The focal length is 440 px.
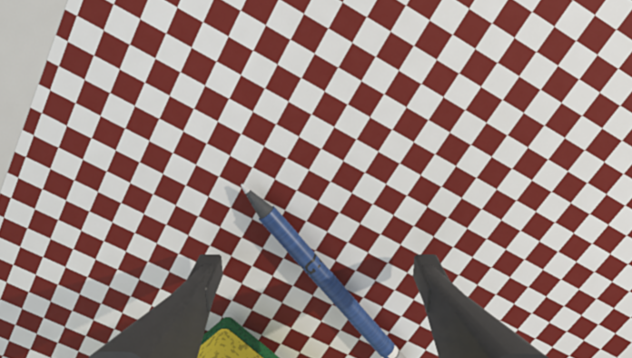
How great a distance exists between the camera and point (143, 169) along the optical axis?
0.152 metres

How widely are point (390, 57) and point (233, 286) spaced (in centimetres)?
10.1

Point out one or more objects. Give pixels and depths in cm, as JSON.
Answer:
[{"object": "pen", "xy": [328, 283], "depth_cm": 16.0}]

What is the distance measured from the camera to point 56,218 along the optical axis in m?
0.158

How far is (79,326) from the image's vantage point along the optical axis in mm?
173

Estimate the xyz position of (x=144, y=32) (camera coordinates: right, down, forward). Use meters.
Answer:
(-0.054, -0.046, 0.137)

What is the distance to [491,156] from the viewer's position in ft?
0.497

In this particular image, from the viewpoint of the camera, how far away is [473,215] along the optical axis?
15.9 cm

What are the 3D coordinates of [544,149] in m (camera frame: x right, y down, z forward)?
(0.078, -0.010, 0.151)

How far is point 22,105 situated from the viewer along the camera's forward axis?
0.144 m

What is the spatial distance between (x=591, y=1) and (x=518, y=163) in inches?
2.12

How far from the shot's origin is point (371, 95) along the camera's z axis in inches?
5.67

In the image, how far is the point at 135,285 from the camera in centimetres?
16.7

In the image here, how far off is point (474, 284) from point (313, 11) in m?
0.116
